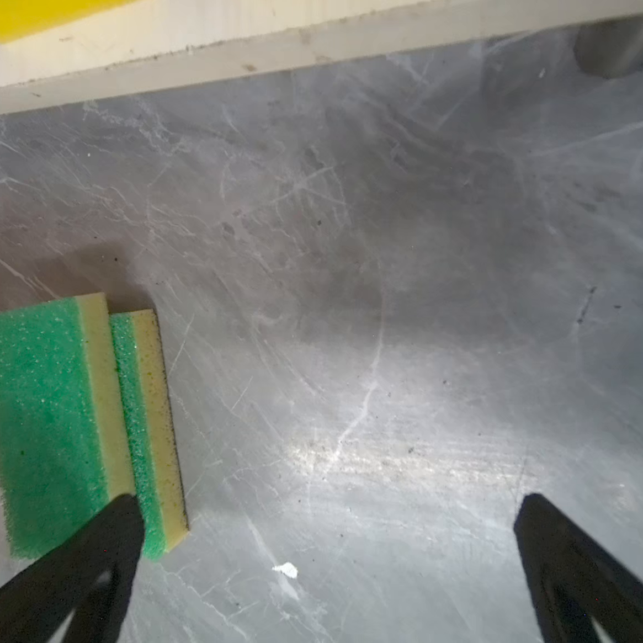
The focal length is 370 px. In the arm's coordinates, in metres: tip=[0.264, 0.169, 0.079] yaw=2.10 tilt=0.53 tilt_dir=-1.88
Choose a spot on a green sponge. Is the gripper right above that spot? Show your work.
Green sponge: pixel (46, 351)
Spot straight below the gripper: (388, 415)
Error right in the picture ≈ -0.148 m
Error up in the picture ≈ 0.023 m
Picture right, in the arm's axes = (cos(yaw), sin(yaw)) = (cos(2.10), sin(2.10)) = (-0.505, 0.863)
Picture up, in the arm's axes = (-sin(yaw), cos(yaw)) = (-0.863, -0.505)
Move = error right × picture right + error up × picture up = -0.148 × (-0.505, 0.863) + 0.023 × (-0.863, -0.505) = (0.055, -0.139) m
Goal = tip + move = (0.264, 0.169) + (0.055, -0.139) = (0.319, 0.030) m
Length of the move = √(0.055² + (-0.139)²) = 0.149 m
Lined up (within 0.02 m)? 0.149 ≥ 0.02, so no
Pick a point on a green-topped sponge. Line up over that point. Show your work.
Green-topped sponge: pixel (134, 329)
Spot straight below the gripper: (388, 415)
Error right in the picture ≈ -0.119 m
Error up in the picture ≈ 0.031 m
Picture right, in the arm's axes = (cos(yaw), sin(yaw)) = (cos(2.10), sin(2.10)) = (-0.505, 0.863)
Picture up, in the arm's axes = (-sin(yaw), cos(yaw)) = (-0.863, -0.505)
Move = error right × picture right + error up × picture up = -0.119 × (-0.505, 0.863) + 0.031 × (-0.863, -0.505) = (0.033, -0.118) m
Goal = tip + move = (0.264, 0.169) + (0.033, -0.118) = (0.297, 0.051) m
Length of the move = √(0.033² + (-0.118)²) = 0.123 m
Lined up before moving (within 0.02 m)? 0.123 ≥ 0.02, so no
